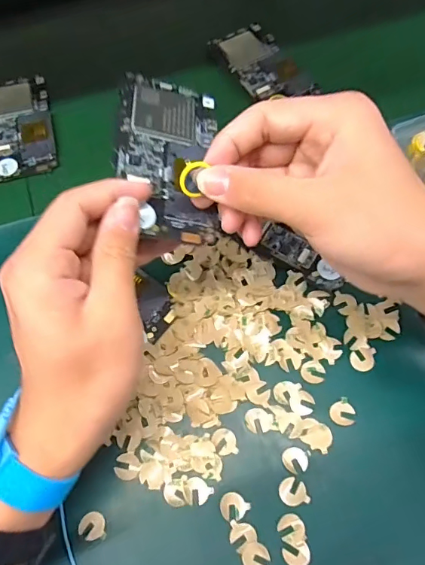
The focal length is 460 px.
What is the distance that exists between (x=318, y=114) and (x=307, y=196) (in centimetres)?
4.4

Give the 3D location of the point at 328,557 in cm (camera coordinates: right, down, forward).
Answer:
(7.4, 17.6, 28.9)

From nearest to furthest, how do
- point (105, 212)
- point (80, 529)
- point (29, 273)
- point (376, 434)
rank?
1. point (29, 273)
2. point (105, 212)
3. point (80, 529)
4. point (376, 434)

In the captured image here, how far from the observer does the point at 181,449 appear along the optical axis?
1.027 ft

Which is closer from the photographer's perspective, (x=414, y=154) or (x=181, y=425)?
(x=181, y=425)

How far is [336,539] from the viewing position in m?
0.294

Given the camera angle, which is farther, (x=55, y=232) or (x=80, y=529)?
(x=80, y=529)

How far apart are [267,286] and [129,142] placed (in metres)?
0.154

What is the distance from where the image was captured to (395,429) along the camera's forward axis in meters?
0.326

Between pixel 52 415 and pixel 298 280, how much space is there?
8.65 inches

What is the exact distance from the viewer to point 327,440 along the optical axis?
32.0 centimetres

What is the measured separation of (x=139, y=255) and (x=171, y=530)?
183 mm

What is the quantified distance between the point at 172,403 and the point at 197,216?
0.450 feet

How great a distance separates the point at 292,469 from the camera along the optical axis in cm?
31.1

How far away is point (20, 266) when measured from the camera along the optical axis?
0.210 m

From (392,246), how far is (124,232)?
5.34 inches

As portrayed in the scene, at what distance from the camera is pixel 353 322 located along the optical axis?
35.6cm

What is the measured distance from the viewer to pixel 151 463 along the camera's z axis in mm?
310

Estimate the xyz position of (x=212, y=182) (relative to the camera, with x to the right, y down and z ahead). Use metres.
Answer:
(0.000, -0.053, 0.244)

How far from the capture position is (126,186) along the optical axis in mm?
248

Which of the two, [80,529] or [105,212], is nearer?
[105,212]

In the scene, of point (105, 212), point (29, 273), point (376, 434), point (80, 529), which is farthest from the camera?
point (376, 434)

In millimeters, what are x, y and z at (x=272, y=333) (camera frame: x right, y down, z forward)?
(46, 40, 352)
